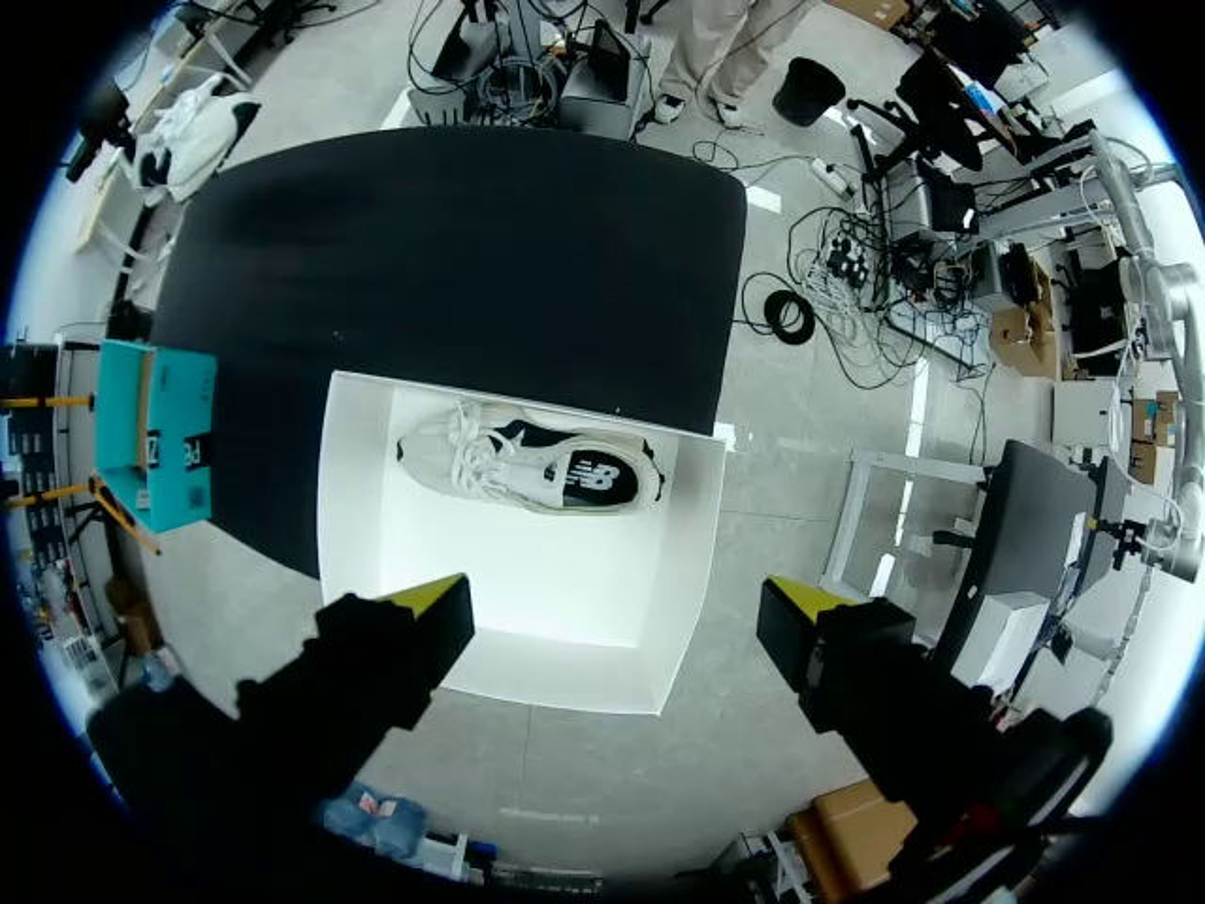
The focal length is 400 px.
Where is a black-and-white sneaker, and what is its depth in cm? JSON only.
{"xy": [492, 452], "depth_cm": 38.4}
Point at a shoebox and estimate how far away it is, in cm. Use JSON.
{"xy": [588, 601], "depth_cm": 48.2}
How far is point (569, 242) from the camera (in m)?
0.45
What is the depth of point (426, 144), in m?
0.42
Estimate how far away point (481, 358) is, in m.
0.45
